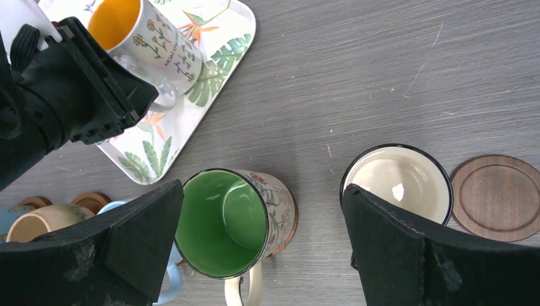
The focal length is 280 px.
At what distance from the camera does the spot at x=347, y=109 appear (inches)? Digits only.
13.6

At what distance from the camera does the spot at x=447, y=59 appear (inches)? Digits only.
12.4

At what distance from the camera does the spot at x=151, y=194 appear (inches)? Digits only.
4.8

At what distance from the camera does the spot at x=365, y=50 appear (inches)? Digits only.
13.6

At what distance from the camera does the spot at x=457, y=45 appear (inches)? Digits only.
12.3

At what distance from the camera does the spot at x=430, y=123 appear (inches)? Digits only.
12.4

